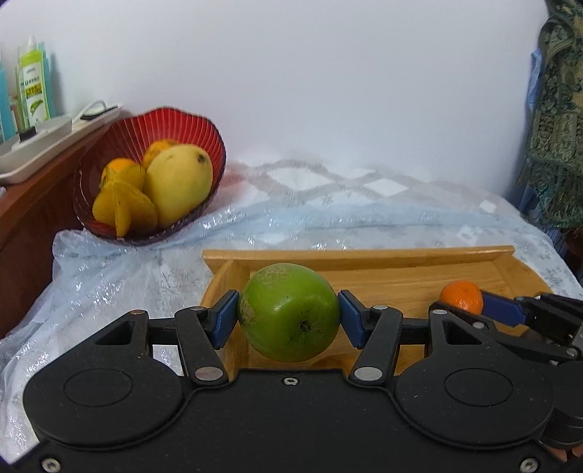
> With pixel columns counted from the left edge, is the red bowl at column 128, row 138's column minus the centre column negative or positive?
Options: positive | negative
negative
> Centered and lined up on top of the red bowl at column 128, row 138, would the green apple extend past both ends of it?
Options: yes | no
no
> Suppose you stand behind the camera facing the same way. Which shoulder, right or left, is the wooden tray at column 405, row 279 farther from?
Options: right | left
left
